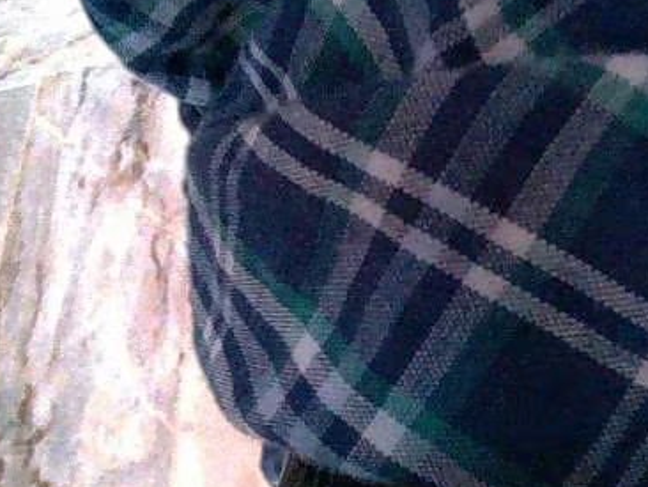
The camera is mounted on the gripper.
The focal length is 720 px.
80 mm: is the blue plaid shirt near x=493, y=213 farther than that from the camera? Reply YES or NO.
NO
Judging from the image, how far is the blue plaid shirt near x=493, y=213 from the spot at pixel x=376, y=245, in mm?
Just about 10 mm.
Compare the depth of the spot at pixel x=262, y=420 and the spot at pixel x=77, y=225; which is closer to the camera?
the spot at pixel x=262, y=420
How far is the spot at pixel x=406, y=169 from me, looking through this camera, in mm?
Around 58 mm.
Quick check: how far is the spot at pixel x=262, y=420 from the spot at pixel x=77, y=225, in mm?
I get 1065 mm.
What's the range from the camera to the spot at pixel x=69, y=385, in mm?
It's about 960 mm away.
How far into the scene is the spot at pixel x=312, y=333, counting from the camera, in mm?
Roughly 60 mm.
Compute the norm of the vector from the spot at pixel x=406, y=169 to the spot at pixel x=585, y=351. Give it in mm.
About 20 mm, straight-line.
